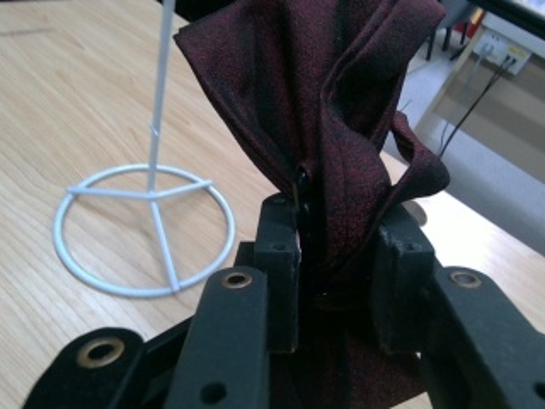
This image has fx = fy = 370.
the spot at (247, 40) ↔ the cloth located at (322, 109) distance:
2.7 cm.
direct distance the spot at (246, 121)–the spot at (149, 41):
49.8 cm.
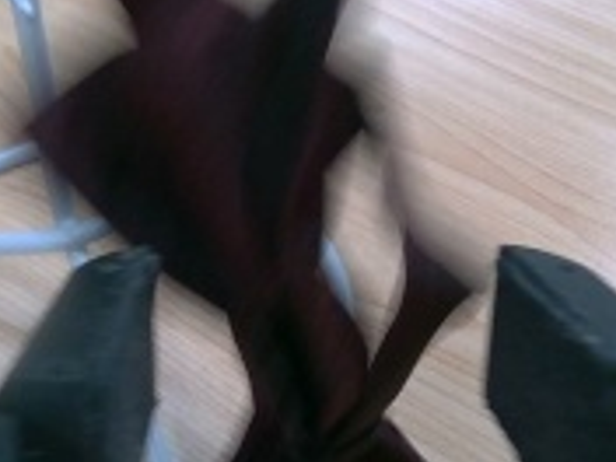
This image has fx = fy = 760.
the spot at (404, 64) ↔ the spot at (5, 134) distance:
13.7 cm.
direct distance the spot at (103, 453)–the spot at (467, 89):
22.1 cm.
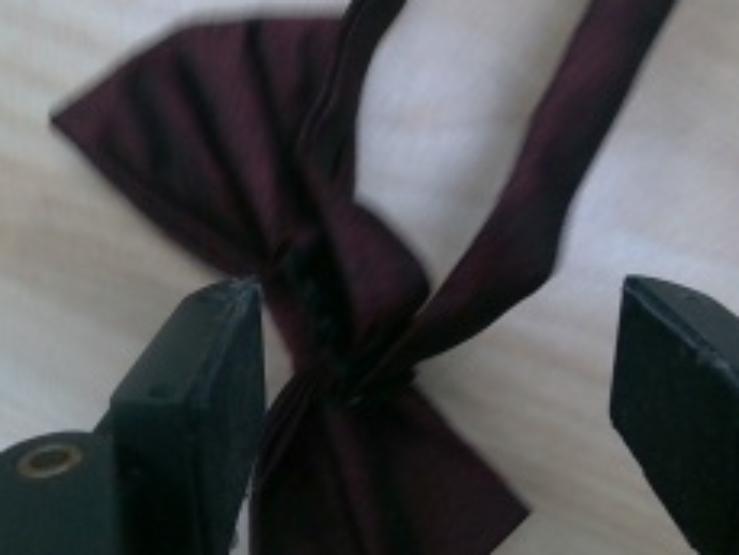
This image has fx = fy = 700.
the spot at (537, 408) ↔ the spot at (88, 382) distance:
9.3 cm.
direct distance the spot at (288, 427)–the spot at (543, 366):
5.4 cm.
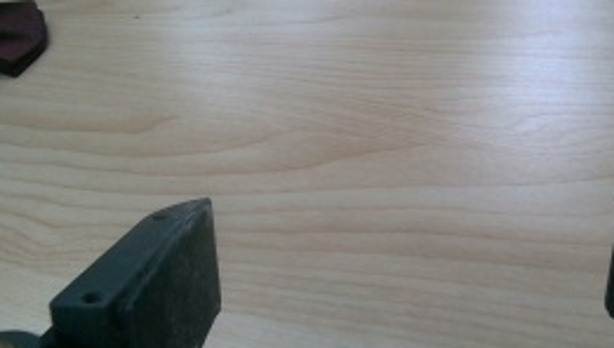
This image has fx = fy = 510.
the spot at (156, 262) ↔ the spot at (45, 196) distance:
15.2 cm.
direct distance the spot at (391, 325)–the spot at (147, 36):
21.6 cm.
